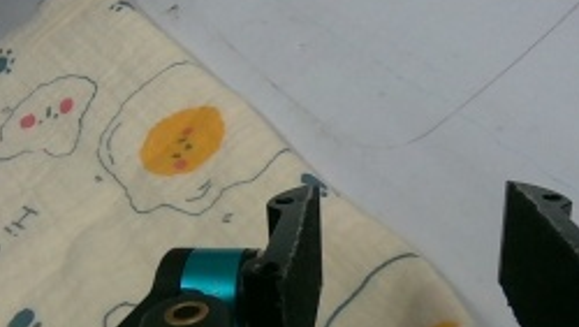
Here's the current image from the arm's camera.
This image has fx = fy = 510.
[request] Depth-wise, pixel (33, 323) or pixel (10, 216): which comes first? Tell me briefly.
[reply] I'd say pixel (33, 323).
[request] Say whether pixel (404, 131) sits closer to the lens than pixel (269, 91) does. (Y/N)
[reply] Y.
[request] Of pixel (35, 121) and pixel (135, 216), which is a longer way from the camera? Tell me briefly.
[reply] Pixel (35, 121) is the farther one.
